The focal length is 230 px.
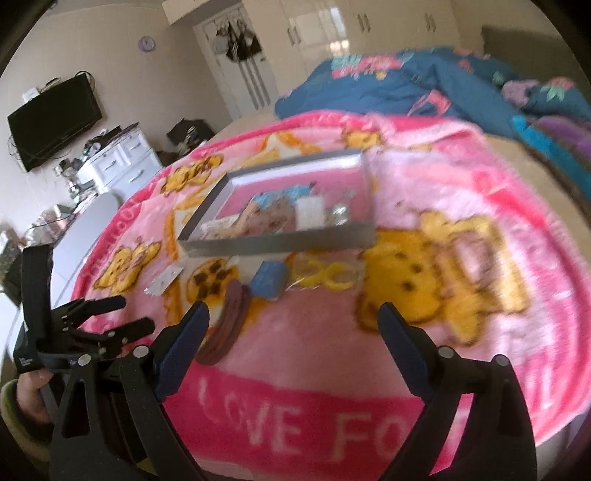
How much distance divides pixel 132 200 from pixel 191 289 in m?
0.509

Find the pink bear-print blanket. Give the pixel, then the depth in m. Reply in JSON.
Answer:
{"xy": [480, 296], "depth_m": 0.164}

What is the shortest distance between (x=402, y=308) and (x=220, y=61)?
12.272 ft

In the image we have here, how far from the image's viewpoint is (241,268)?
30.5 centimetres

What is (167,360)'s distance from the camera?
6.8 cm

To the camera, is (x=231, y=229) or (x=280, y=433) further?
(x=231, y=229)

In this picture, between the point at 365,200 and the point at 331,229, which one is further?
the point at 365,200

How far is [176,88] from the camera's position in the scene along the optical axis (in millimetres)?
1964

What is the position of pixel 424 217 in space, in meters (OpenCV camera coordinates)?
(0.175, -0.035, 0.267)

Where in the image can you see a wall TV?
(52, 126)

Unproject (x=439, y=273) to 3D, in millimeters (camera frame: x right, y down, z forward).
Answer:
(155, 33, 205)

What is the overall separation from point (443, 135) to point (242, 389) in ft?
1.906

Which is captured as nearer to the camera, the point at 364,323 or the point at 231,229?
the point at 364,323

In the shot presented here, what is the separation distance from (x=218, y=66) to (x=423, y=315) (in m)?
3.768

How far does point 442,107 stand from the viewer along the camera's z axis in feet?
1.484

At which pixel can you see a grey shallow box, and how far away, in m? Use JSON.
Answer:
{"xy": [281, 244], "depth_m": 0.296}

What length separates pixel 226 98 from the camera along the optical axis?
2895 mm

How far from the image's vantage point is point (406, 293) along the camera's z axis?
0.671ft

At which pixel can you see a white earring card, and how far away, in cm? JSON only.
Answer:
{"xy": [164, 283], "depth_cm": 30.8}

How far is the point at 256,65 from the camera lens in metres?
2.482

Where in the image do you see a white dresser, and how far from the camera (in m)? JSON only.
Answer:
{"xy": [118, 163], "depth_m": 1.133}

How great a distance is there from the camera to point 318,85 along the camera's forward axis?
23.01 inches

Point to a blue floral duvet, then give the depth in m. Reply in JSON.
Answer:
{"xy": [425, 81], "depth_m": 0.429}
